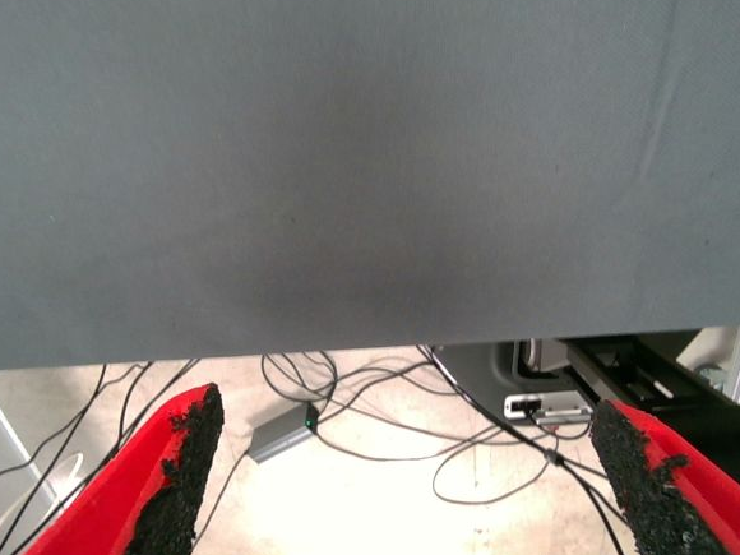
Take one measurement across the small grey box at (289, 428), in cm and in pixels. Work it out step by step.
Actual size ≈ 23.9 cm
Edge pixels: (247, 452), (320, 411)
Apparent size = √((320 − 247)² + (452 − 411)²) = 84 px
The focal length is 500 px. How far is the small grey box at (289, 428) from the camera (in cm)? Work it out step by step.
Distance from the camera = focal length × actual size / apparent size = 500 × 23.9 / 84 = 142.3 cm
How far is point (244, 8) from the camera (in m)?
0.153
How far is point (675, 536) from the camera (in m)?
0.070
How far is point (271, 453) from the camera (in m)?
1.394
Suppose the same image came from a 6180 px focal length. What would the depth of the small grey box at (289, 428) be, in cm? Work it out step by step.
Distance from the camera = focal length × actual size / apparent size = 6180 × 23.9 / 84 = 1758.4 cm
